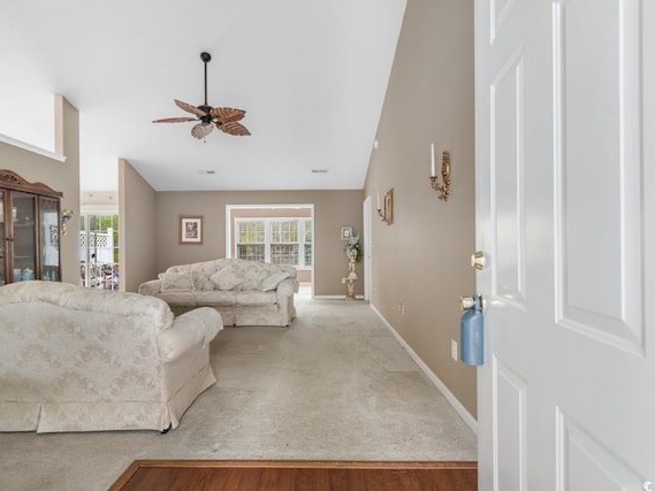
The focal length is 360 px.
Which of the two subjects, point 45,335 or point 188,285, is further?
point 188,285

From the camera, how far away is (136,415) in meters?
2.06

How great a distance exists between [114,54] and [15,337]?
3.41 m

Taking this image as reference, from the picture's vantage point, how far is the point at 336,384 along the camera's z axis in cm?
283

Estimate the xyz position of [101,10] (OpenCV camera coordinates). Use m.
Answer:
(-2.19, -2.27, 3.46)

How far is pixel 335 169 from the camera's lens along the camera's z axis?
6.98 meters

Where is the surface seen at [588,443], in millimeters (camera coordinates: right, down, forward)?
(413, 313, 589)

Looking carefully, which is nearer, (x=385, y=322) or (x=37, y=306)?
(x=37, y=306)

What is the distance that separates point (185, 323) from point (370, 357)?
6.38 ft

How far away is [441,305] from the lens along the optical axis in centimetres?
265

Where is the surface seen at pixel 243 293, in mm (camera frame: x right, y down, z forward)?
(-1169, 670, 5005)

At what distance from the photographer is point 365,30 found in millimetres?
3958

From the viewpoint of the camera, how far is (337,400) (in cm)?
253

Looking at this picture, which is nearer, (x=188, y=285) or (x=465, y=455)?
(x=465, y=455)

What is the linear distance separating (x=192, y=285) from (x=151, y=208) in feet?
10.5

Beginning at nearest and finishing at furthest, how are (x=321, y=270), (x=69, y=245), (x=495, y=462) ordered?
(x=495, y=462) → (x=69, y=245) → (x=321, y=270)

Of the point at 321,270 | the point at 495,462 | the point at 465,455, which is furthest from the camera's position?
the point at 321,270

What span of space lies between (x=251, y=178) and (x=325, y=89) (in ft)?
9.86

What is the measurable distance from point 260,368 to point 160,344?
1400 millimetres

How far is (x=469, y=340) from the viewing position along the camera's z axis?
1.04 metres

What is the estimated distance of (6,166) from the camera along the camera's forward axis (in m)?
3.71

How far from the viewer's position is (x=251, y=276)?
5207mm

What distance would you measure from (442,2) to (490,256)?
7.97 ft
